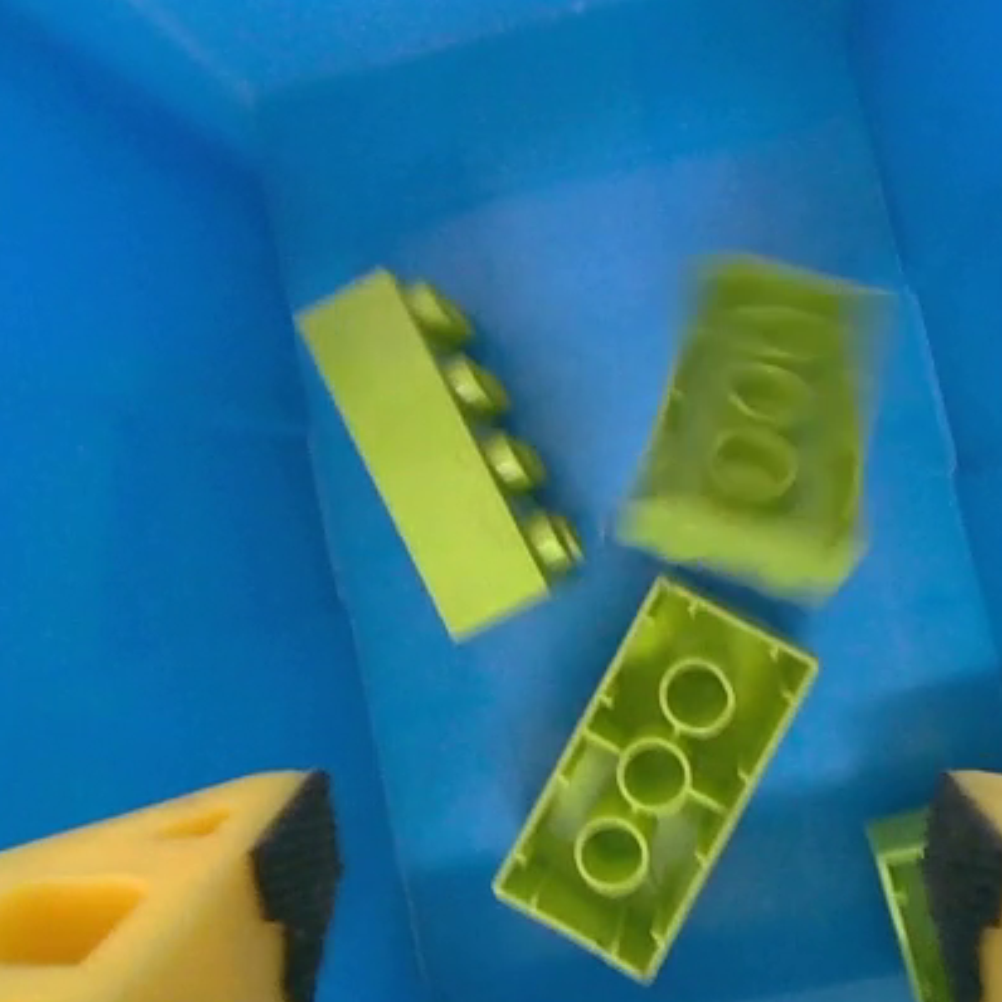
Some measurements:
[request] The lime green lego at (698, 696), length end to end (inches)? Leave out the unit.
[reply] 2.5
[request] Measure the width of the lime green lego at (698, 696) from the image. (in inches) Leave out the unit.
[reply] 1.3
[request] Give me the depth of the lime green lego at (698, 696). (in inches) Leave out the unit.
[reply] 6.9
